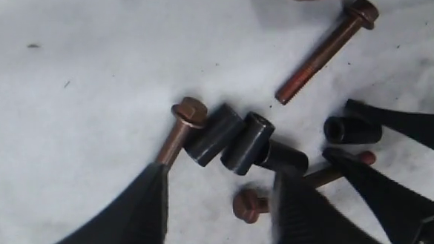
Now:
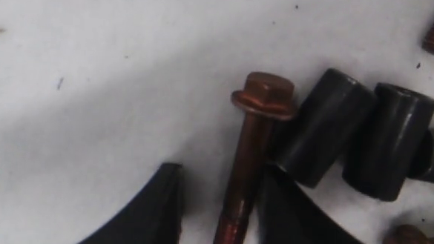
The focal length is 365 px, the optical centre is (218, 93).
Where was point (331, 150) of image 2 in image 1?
[219, 146]
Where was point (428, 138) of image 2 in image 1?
[267, 144]
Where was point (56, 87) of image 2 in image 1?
[64, 86]
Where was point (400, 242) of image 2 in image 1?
[242, 198]
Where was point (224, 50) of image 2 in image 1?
[171, 80]
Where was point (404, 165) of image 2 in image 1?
[252, 158]
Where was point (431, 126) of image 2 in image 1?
[270, 138]
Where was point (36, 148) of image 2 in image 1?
[40, 121]
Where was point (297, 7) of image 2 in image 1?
[216, 64]
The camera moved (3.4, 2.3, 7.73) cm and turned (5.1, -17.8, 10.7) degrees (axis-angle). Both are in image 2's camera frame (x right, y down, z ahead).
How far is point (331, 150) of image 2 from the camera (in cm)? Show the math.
Same point in image 1: (219, 146)
Lens distortion: small
With the camera's turn undone = (219, 146) rotated by (-5.1, 17.8, -10.7) degrees = (351, 171)
Shift in y = 171 - 150 = 21 px
Pixels from centre = 171 - 93 = 78 px
Depth = (focal length · move down - pixels from centre · move ahead) / shift = (365 · 2.3 - 78 · 7.73) / 21 = (839.5 - 602.94) / 21 = 236.56 / 21 = 11.3 cm
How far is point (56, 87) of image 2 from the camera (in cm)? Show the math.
Same point in image 1: (64, 86)
Lens distortion: small
With the camera's turn undone = (64, 86) rotated by (-5.1, 17.8, -10.7) degrees = (189, 135)
Shift in x = 189 - 56 = 133 px
Pixels from centre = 189 - 218 = -29 px
Depth = (focal length · move right - pixels from centre · move ahead) / shift = (365 · 3.4 - (-29) · 7.73) / 133 = (1241 - (-224.17)) / 133 = 1465.17 / 133 = 11.0 cm
